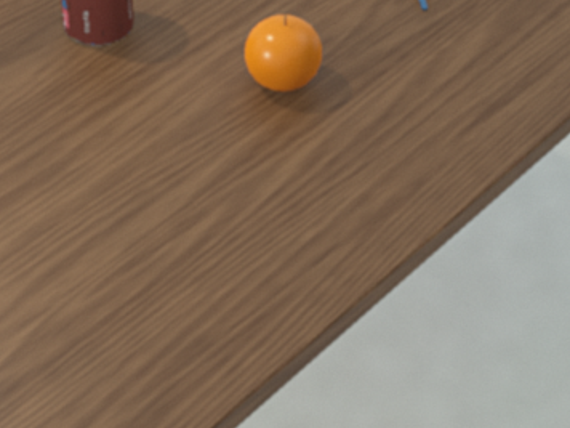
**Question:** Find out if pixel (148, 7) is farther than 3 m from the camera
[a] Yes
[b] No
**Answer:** [b] No

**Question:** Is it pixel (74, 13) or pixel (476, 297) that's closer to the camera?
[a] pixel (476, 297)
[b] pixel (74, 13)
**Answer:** [b] pixel (74, 13)

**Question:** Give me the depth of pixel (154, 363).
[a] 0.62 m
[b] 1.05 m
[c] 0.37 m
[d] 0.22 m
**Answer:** [b] 1.05 m

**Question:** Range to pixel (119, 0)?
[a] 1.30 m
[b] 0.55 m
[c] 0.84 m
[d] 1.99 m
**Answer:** [a] 1.30 m

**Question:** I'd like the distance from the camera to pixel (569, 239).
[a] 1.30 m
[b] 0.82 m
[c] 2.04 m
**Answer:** [c] 2.04 m

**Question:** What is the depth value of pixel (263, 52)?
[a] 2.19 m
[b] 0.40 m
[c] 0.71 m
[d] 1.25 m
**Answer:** [d] 1.25 m

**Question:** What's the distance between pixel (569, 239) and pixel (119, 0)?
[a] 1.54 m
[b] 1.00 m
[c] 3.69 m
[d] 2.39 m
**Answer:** [b] 1.00 m

